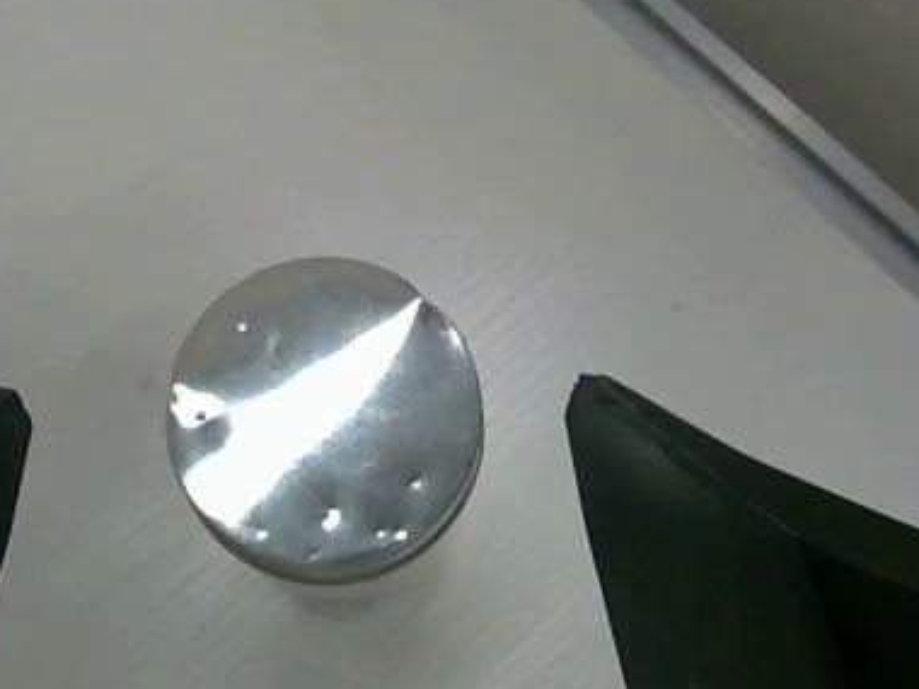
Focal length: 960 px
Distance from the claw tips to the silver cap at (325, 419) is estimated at 21 mm.
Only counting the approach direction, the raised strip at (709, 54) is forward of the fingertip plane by 224 mm.
